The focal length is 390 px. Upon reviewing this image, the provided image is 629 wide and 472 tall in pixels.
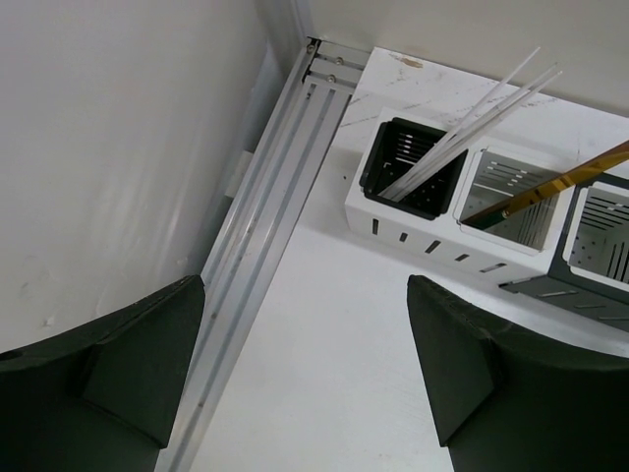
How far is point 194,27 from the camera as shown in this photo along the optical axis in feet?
1.36

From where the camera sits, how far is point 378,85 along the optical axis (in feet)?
1.71

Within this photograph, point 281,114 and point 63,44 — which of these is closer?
point 63,44

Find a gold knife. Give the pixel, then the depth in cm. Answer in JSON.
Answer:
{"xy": [562, 182], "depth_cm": 32.7}

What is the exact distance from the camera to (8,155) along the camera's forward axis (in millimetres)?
259

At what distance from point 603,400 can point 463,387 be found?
4.5 centimetres

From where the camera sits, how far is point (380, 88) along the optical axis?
520 mm

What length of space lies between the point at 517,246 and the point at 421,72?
0.980 ft

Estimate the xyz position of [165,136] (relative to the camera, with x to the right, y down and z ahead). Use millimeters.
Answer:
(-167, -116, 422)

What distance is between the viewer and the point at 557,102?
484 millimetres

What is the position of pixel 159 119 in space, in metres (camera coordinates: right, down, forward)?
(-0.167, -0.129, 0.404)

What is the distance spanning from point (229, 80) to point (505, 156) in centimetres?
37.1

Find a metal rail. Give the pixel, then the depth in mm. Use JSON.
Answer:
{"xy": [265, 246], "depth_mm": 513}

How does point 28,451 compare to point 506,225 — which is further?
point 506,225

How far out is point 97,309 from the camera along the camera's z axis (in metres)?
0.40

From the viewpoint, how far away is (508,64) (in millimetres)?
470

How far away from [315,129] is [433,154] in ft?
0.72

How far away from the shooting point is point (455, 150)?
1.160 ft

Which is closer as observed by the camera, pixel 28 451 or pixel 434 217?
pixel 28 451
